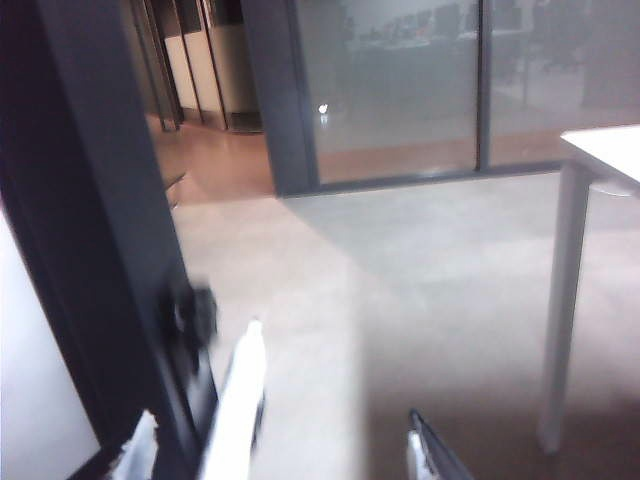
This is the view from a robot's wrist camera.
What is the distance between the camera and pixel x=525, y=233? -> 214.9 centimeters.
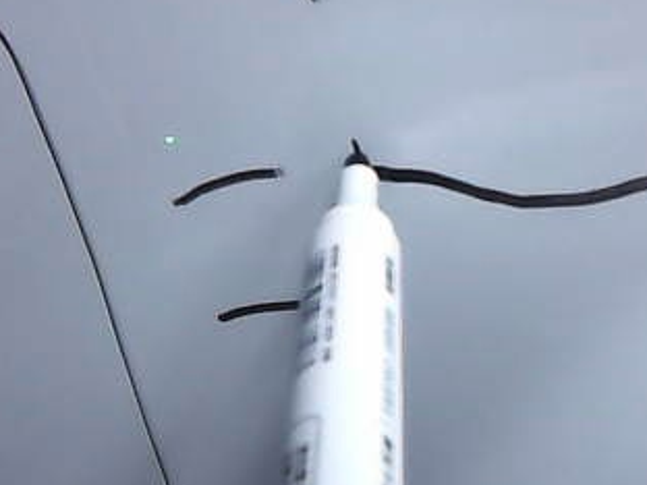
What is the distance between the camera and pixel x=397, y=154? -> 16.5 centimeters.
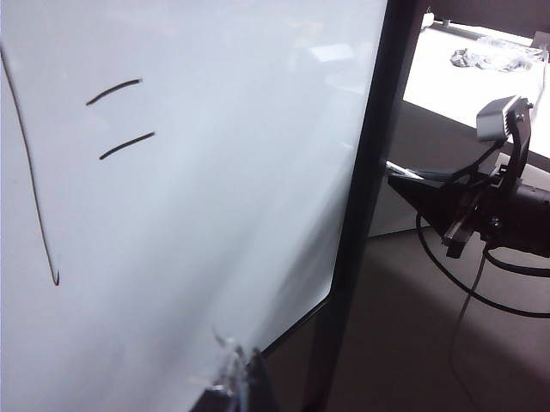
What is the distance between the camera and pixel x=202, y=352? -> 33.8 centimeters.
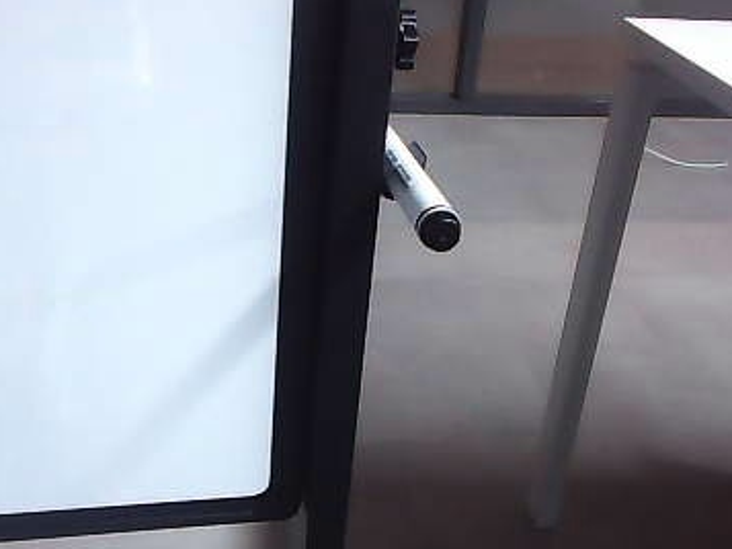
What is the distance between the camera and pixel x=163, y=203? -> 37.5 centimeters.
